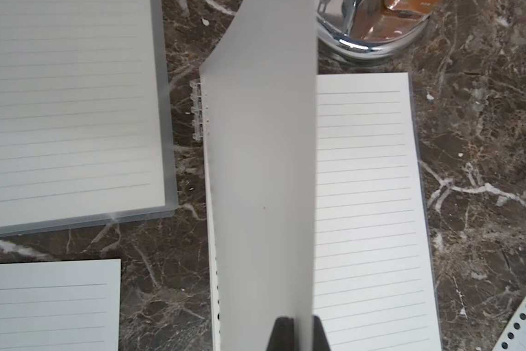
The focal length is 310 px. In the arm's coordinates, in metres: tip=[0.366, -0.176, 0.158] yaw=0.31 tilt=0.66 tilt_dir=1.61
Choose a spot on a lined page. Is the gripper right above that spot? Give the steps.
Lined page: pixel (373, 273)
Where the gripper would land: (257, 262)
Error right in the picture ~ 0.094 m
Error up in the picture ~ -0.010 m
Picture right, in the arm's axes = (cos(yaw), sin(yaw)) = (cos(0.31), sin(0.31)) = (0.952, 0.305)
Picture up, in the arm's axes = (-sin(yaw), cos(yaw)) = (-0.305, 0.952)
Move = error right * picture right + error up * picture up = 0.094 * (0.952, 0.305) + (-0.010) * (-0.305, 0.952) = (0.093, 0.019) m
Target = tip + move = (0.366, -0.176) + (0.093, 0.019) = (0.459, -0.157) m
Length of the move = sqrt(0.093**2 + 0.019**2) = 0.095 m
Lined up (within 0.02 m)? 0.095 >= 0.02, so no
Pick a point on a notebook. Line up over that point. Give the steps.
Notebook: pixel (18, 133)
Where the gripper would land: (257, 262)
Error right in the picture ~ -0.165 m
Error up in the picture ~ 0.086 m
Picture right, in the arm's axes = (cos(yaw), sin(yaw)) = (cos(0.31), sin(0.31)) = (0.952, 0.305)
Picture up, in the arm's axes = (-sin(yaw), cos(yaw)) = (-0.305, 0.952)
Move = error right * picture right + error up * picture up = -0.165 * (0.952, 0.305) + 0.086 * (-0.305, 0.952) = (-0.183, 0.032) m
Target = tip + move = (0.366, -0.176) + (-0.183, 0.032) = (0.183, -0.144) m
Length of the move = sqrt((-0.183)**2 + 0.032**2) = 0.186 m
Already lined up (within 0.02 m)? 0.186 >= 0.02, so no
